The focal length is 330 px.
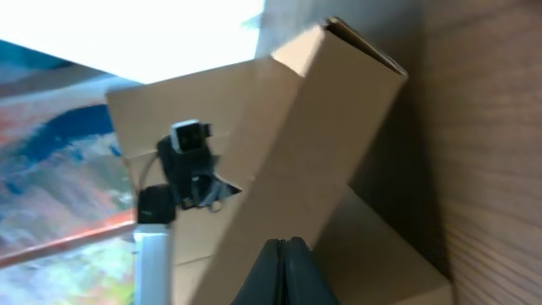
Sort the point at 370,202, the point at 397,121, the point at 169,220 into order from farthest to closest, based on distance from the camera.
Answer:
the point at 169,220, the point at 370,202, the point at 397,121

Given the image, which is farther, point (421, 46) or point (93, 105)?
point (93, 105)

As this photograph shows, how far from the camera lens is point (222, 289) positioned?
0.132m

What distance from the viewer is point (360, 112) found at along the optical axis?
12.5cm

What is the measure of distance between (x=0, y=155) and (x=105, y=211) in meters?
0.357

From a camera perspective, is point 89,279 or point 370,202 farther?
point 89,279

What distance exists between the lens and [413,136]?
15.5 cm

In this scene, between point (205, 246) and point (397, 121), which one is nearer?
point (397, 121)

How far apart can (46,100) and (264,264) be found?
1.202 m

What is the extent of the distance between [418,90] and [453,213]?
5.6 cm

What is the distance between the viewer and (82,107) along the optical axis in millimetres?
1047

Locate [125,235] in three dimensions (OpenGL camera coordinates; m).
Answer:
(-0.481, -0.274, -1.106)

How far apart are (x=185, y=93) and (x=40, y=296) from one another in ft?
2.688

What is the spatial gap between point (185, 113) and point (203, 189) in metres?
0.626

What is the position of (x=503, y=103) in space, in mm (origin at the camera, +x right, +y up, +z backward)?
(71, 15, -95)

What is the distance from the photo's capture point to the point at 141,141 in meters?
1.058

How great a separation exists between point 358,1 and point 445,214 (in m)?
0.121

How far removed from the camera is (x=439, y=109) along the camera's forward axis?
129mm

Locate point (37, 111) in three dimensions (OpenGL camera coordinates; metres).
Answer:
(-0.729, 0.129, -1.039)

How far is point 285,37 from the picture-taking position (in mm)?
417

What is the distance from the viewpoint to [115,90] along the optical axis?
1034 millimetres

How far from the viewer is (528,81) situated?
0.277ft

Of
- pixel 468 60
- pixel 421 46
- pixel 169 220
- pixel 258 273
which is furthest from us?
pixel 169 220
